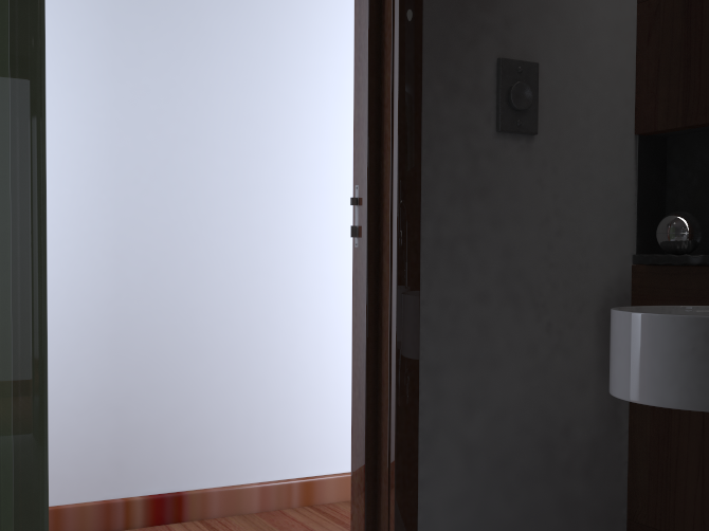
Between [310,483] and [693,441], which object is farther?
[310,483]

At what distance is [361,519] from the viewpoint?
6.76ft

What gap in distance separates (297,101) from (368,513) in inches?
77.1

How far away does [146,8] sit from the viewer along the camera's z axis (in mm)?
3346

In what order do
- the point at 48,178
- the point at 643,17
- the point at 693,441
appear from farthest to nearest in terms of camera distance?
the point at 48,178, the point at 643,17, the point at 693,441

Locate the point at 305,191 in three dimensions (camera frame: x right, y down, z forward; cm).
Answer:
(-19, -28, 362)

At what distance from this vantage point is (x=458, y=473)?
207 centimetres

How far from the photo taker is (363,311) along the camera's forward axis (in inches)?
80.9

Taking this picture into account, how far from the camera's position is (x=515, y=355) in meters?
2.13

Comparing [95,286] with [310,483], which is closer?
[95,286]

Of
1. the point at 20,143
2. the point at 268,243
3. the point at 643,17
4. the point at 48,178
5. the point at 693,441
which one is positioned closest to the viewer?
the point at 20,143

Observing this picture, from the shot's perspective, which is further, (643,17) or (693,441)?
(643,17)

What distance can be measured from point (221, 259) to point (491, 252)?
159 centimetres

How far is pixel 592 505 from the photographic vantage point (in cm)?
224

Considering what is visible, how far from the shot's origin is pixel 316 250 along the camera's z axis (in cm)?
364

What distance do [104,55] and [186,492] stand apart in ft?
5.12

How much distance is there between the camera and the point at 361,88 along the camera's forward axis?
6.79 feet

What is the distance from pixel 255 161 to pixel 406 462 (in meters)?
1.79

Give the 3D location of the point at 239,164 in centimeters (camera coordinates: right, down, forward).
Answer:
(-42, -37, 350)

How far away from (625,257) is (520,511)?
0.67m

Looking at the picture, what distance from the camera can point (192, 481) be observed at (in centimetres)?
343

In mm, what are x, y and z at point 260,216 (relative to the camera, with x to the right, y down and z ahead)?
(-348, -183, 3539)

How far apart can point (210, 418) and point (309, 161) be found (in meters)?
1.04
